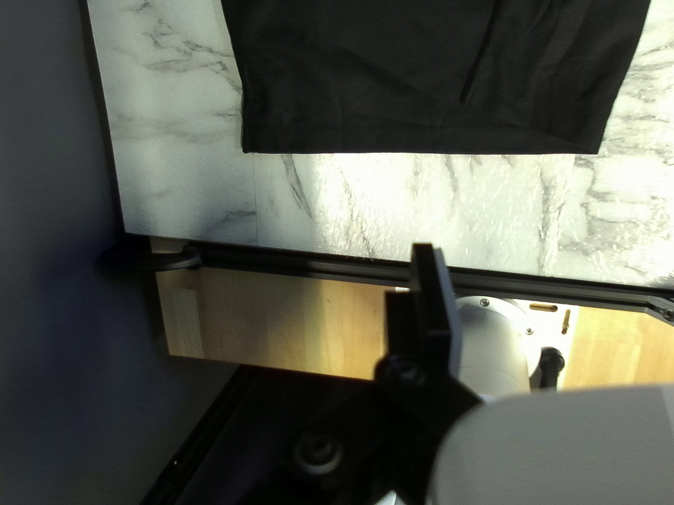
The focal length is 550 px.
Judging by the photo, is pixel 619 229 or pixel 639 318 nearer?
pixel 619 229

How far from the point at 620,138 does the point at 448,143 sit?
0.150 metres

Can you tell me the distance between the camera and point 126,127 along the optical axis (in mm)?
589

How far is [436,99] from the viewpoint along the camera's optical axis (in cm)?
50.0

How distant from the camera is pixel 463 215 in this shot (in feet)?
1.766

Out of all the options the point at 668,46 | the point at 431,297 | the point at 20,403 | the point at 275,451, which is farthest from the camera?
the point at 275,451

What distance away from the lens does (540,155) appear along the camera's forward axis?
499 millimetres

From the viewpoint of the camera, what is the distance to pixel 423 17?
18.74 inches

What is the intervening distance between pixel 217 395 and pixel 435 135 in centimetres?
63.3

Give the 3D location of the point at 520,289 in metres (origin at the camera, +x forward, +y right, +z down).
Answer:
(0.551, 0.186, 0.037)

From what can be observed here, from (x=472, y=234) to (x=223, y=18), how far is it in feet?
1.019

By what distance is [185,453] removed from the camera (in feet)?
2.742

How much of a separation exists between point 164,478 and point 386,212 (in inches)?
20.59

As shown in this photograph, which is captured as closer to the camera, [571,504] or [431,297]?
[571,504]

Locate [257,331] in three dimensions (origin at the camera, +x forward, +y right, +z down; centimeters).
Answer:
(66.6, -9.5, 9.5)

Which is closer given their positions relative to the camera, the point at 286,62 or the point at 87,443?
the point at 286,62

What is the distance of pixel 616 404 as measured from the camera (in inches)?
2.84

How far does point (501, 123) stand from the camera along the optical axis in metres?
0.494

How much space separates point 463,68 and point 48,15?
37.6cm

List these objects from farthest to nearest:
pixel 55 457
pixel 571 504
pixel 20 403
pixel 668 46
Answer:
pixel 55 457, pixel 20 403, pixel 668 46, pixel 571 504

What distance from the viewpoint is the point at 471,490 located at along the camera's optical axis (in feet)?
0.211

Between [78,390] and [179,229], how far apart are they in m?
0.204

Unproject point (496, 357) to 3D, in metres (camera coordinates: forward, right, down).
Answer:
(0.471, 0.138, 0.091)
